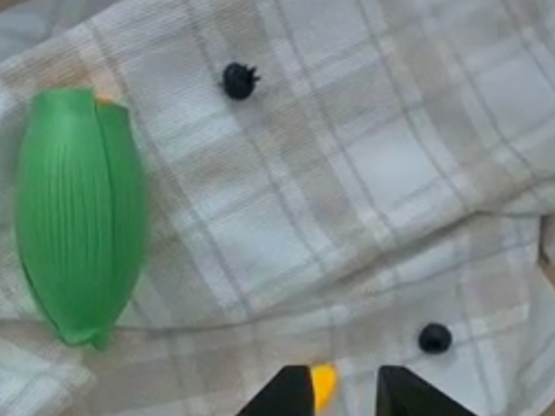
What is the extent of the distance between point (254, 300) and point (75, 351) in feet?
0.250

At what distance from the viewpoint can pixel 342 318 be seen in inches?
12.82

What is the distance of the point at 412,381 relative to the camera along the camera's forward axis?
0.323 feet

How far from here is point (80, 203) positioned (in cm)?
24.2

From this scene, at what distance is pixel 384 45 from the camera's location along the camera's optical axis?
13.33 inches

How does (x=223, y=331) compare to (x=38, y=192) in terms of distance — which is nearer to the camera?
(x=38, y=192)

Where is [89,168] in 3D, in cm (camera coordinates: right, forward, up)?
(-6.3, 24.5, 1.3)

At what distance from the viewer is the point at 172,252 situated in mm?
287

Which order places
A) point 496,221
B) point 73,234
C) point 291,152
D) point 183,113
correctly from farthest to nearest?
1. point 496,221
2. point 291,152
3. point 183,113
4. point 73,234

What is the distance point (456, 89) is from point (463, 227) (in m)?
0.067

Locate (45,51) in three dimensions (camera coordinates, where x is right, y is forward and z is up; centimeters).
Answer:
(-8.7, 27.7, 5.8)

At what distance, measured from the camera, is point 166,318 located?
0.287 m

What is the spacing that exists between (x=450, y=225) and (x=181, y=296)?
0.454 ft

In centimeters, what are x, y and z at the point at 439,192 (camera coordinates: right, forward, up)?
(7.6, 33.8, 0.7)

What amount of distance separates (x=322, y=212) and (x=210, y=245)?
5.5 cm

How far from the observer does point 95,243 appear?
0.243m

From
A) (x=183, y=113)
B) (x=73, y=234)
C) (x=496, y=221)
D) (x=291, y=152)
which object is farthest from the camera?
(x=496, y=221)

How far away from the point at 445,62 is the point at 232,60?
11.0cm

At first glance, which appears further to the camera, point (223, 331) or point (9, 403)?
point (223, 331)

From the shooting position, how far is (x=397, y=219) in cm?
32.9

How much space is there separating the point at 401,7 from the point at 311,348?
16.5cm

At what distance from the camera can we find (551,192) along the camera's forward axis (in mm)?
354

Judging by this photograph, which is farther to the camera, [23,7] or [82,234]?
[23,7]
